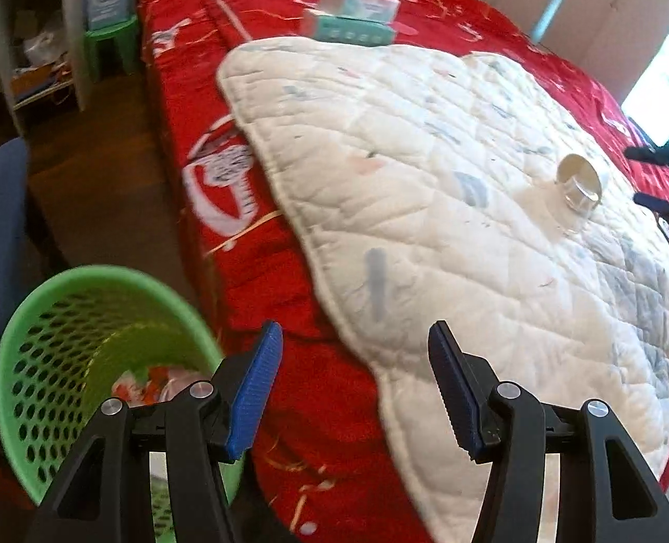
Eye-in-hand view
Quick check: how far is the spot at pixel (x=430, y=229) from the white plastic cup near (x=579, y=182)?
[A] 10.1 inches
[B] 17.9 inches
A
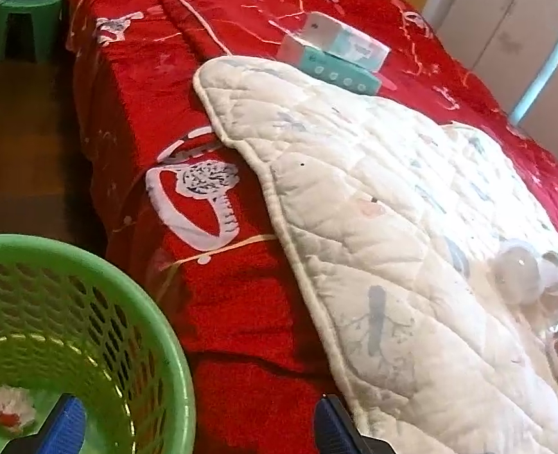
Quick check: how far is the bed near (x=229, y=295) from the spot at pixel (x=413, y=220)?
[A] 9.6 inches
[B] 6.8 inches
B
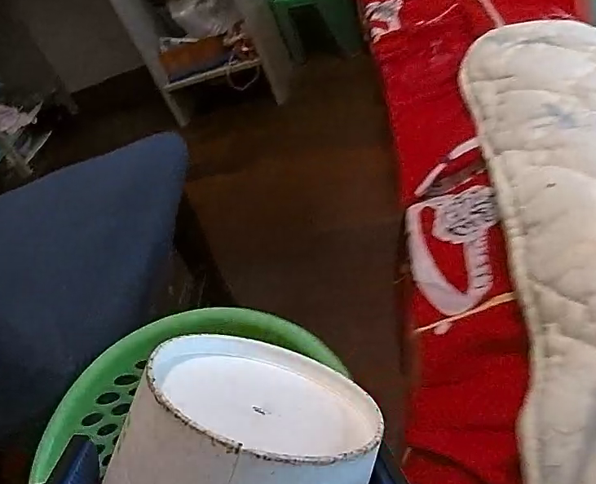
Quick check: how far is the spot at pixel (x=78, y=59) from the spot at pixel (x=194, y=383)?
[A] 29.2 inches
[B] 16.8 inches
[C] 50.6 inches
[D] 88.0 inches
D
